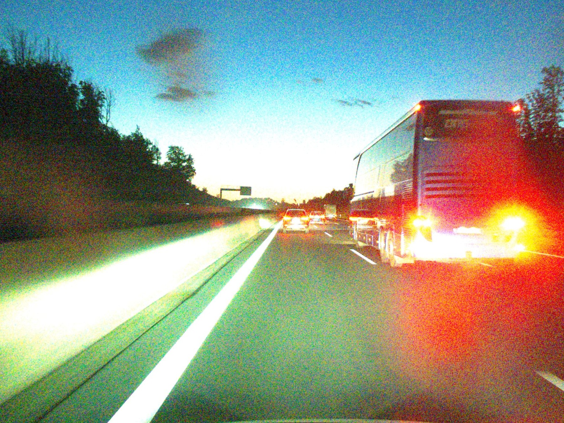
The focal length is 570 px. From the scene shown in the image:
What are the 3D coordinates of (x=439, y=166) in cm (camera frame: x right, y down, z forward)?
(330, -90, 1179)

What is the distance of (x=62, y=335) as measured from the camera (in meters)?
5.89

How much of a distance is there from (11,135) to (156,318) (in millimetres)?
74359

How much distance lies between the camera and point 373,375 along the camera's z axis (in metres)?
5.30

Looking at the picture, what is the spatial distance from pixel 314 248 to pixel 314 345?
16637mm

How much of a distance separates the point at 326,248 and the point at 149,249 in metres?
13.4

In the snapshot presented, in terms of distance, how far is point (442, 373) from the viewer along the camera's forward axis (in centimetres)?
535

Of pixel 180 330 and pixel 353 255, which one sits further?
pixel 353 255

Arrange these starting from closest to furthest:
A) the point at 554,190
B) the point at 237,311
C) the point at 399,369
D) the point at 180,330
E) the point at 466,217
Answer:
the point at 399,369 < the point at 180,330 < the point at 237,311 < the point at 466,217 < the point at 554,190

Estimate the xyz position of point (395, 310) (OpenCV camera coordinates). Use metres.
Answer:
(1.72, 1.42, 8.55)

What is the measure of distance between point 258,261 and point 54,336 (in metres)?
11.0

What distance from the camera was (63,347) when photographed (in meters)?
5.79

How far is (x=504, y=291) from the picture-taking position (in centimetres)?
1088

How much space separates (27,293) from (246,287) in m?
5.88

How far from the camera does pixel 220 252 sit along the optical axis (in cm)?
1814

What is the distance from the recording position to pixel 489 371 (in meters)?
5.50

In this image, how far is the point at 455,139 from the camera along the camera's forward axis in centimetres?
1177

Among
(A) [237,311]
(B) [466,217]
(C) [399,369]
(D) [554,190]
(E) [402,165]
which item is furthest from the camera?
(D) [554,190]

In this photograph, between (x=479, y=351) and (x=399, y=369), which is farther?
(x=479, y=351)

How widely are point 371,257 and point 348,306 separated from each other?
376 inches

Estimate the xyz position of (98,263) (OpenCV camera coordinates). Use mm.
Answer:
(-2342, 626, 7355)

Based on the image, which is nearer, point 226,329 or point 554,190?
point 226,329

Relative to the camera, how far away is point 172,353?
6.07m
